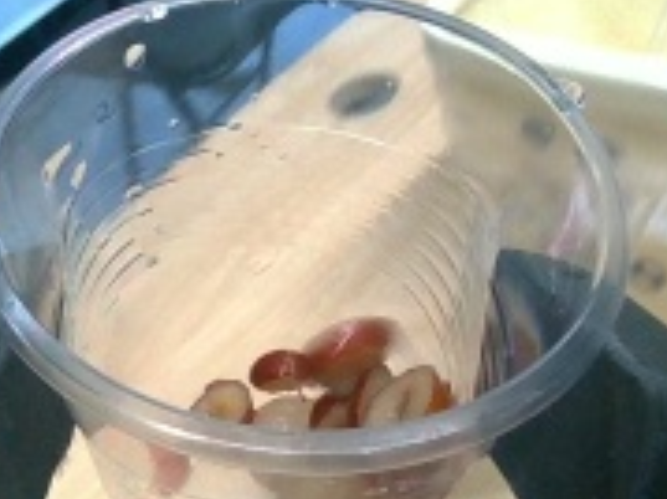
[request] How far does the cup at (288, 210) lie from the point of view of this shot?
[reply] 131 millimeters.
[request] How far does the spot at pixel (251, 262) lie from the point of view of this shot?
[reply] 137 millimeters.
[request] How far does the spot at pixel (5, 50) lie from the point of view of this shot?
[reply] 2150 millimeters.
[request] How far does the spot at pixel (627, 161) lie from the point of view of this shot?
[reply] 299 millimeters.
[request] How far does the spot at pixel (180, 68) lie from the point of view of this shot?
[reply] 109 millimeters.
